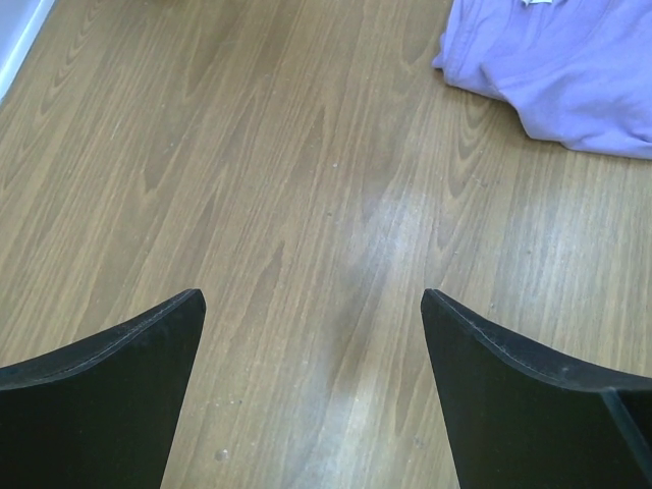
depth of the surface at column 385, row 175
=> about 34.5 centimetres
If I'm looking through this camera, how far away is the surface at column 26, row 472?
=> about 6.7 centimetres
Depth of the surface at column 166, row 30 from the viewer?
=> about 43.9 centimetres
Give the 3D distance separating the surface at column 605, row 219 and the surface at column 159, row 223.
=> about 37.9 centimetres
